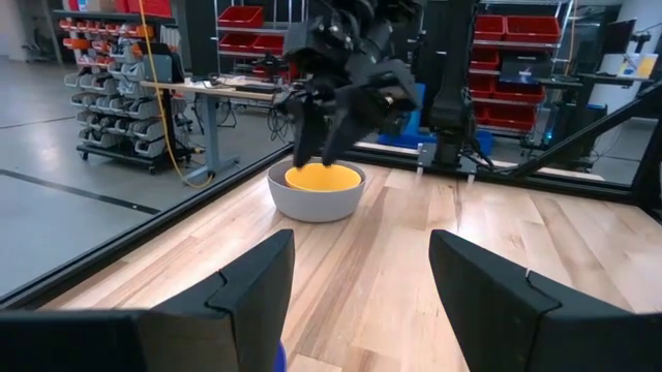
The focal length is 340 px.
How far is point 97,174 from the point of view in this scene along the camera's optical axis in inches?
111.31

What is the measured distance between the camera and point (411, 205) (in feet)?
1.989

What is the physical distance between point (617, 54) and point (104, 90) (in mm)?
4848

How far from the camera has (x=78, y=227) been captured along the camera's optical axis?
81.79 inches

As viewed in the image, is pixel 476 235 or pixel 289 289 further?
pixel 476 235

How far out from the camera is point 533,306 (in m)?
0.060

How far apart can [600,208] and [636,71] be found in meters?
3.639

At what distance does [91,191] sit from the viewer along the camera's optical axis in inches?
99.10

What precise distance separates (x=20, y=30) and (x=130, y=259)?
684.4 centimetres

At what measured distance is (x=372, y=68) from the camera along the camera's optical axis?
35.4 cm

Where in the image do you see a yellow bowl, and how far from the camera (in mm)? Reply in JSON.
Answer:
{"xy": [323, 178], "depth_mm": 590}

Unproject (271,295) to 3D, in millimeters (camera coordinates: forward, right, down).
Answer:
(82, -15, 26)

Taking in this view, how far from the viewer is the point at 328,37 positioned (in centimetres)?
33.1

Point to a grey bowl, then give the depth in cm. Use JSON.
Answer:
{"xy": [309, 205], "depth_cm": 50.7}

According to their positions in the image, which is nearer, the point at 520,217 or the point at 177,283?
the point at 177,283

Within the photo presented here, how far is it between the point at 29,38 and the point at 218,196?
6.684 meters

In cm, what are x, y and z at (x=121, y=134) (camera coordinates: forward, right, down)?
(305.1, -195.1, -50.0)

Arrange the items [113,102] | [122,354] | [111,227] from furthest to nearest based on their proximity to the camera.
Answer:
[113,102], [111,227], [122,354]

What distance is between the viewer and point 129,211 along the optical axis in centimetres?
231.8
